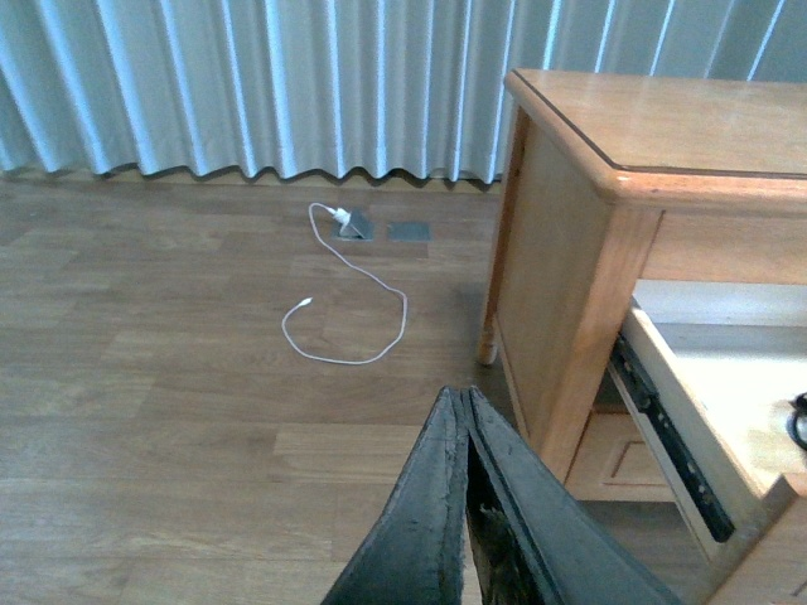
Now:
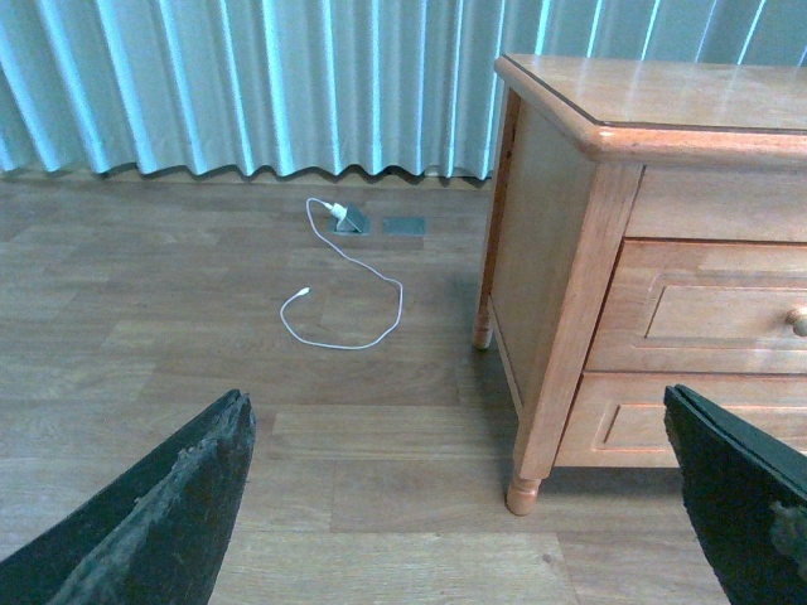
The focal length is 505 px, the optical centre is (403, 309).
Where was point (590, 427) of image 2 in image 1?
[599, 464]
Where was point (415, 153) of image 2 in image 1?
[420, 156]
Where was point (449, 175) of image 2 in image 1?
[454, 179]
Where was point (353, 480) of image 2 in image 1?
[355, 505]
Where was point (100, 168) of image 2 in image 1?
[100, 168]
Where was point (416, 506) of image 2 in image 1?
hidden
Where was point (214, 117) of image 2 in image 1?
[217, 119]
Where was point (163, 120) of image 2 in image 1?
[165, 121]
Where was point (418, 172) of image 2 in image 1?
[422, 175]
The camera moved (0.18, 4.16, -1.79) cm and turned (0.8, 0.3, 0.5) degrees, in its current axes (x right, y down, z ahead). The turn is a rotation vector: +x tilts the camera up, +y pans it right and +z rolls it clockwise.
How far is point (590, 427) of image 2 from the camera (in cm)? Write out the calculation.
In image 1: (599, 464)
Lens distortion: small
Without the rotation = (599, 464) rotated by (-0.8, -0.3, -0.5) degrees = (598, 470)
Shift in y = 470 - 427 = 43 px
Pixels from centre = 470 - 309 = 161 px
Depth = (focal length * move down - pixels from centre * move ahead) / shift = (505 * 4.16 - 161 * (-1.79)) / 43 = (2100.8 - (-288.19)) / 43 = 2388.99 / 43 = 55.6 cm
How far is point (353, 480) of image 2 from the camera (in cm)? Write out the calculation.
In image 1: (355, 505)
Lens distortion: small
Without the rotation = (355, 505) rotated by (-0.8, -0.3, -0.5) degrees = (354, 514)
Shift in y = 514 - 480 = 34 px
Pixels from centre = 514 - 309 = 205 px
Depth = (focal length * move down - pixels from centre * move ahead) / shift = (505 * 4.16 - 205 * (-1.79)) / 34 = (2100.8 - (-366.95)) / 34 = 2467.75 / 34 = 72.6 cm
